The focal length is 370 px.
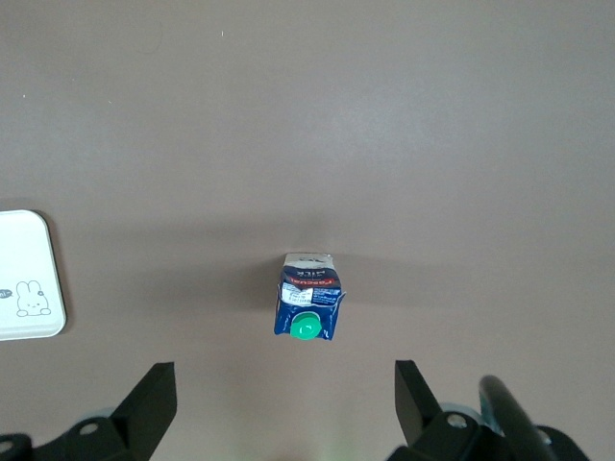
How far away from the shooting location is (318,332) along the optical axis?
417mm

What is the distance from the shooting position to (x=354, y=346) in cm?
63.6

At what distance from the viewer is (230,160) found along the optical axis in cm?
58.7

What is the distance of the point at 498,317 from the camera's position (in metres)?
0.62

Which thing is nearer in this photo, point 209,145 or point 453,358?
point 209,145

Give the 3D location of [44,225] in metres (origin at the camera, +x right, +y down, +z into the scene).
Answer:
(-0.435, -0.011, 0.604)

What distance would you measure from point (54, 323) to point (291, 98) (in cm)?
55.1

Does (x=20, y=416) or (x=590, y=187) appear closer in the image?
(x=590, y=187)

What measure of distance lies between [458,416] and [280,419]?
2.073 feet

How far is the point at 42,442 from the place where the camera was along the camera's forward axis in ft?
2.25

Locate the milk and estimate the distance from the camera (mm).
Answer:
[307, 309], 414 mm

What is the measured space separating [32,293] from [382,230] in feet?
1.97

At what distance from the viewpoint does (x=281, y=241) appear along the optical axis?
1.993 ft

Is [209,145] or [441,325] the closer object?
[209,145]

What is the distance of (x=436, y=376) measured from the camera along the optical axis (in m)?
0.64

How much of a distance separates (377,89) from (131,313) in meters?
0.55

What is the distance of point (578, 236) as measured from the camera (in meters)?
0.59

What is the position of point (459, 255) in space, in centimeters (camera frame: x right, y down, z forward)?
(24.4, 3.9, 60.4)
